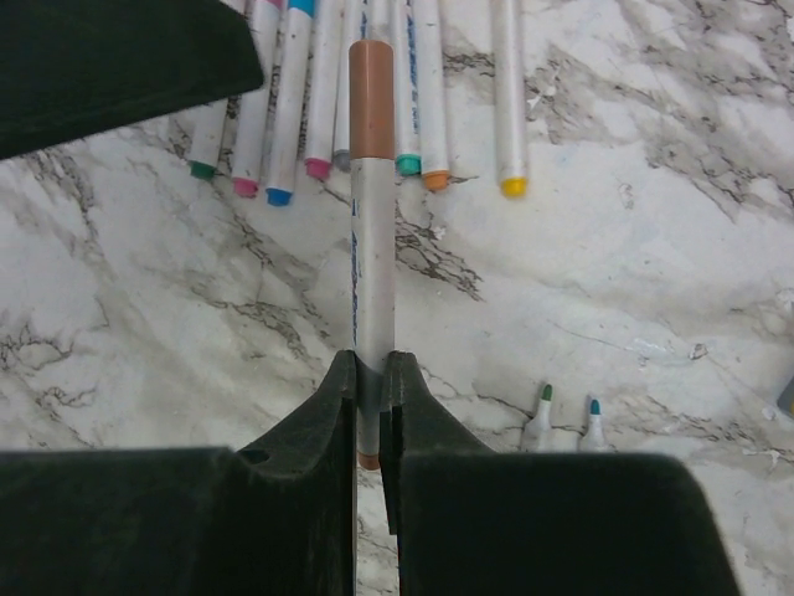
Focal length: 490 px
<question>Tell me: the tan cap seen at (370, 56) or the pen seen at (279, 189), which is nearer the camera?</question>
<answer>the tan cap</answer>
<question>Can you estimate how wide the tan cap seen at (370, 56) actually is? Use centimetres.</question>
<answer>1.1 cm</answer>
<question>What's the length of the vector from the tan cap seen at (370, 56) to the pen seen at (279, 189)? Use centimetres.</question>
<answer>11.7 cm</answer>
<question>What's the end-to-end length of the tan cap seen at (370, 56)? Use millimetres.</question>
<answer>30 mm</answer>
